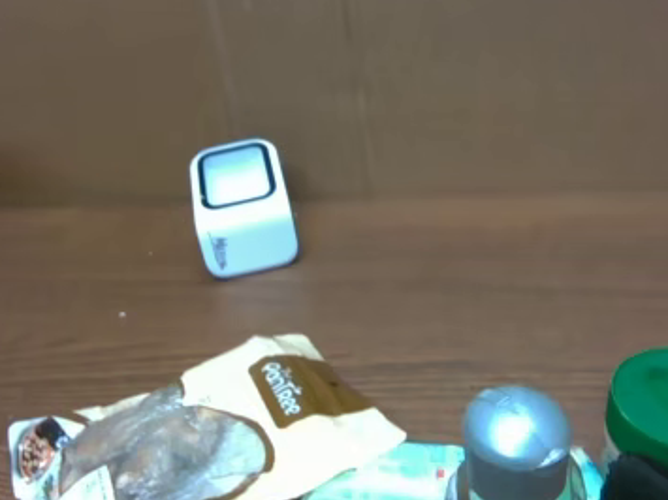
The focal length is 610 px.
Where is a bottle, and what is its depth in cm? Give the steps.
Location: (516, 487)
Edge pixels: (446, 492), (584, 492)
Apparent size = 584 - 446 = 138 px
Actual size ≈ 4.3 cm
Distance from the camera = focal length * actual size / apparent size = 610 * 4.3 / 138 = 19.0 cm
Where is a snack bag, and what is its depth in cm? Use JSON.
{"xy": [224, 444], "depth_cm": 37.5}
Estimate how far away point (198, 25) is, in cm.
62.6
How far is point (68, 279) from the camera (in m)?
0.640
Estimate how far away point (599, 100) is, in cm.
55.1
